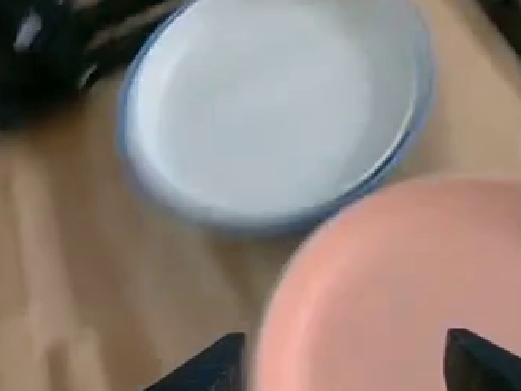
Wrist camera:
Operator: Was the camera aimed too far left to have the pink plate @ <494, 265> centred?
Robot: Yes.
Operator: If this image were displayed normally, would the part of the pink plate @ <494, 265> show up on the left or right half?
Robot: Right.
